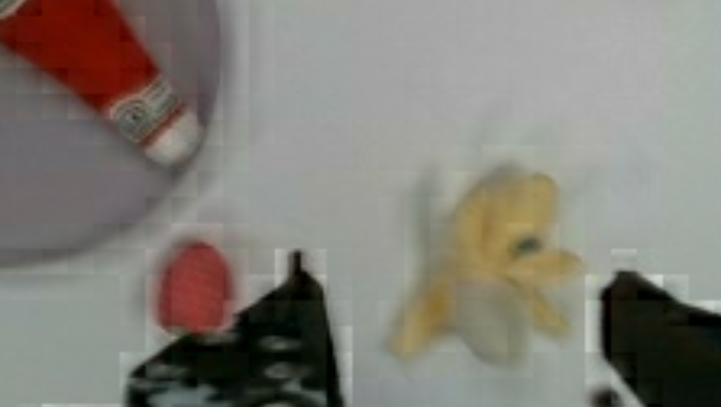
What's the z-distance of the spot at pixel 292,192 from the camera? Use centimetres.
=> 57.3 cm or so.
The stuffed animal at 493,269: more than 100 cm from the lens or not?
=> No
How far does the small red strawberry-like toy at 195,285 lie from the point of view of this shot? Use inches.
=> Approximately 21.9 in.
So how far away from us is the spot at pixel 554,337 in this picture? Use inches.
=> Roughly 23.2 in.
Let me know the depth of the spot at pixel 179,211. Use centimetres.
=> Roughly 56.6 cm from the viewpoint.
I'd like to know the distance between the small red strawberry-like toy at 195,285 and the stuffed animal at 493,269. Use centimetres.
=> My estimate is 17.0 cm.
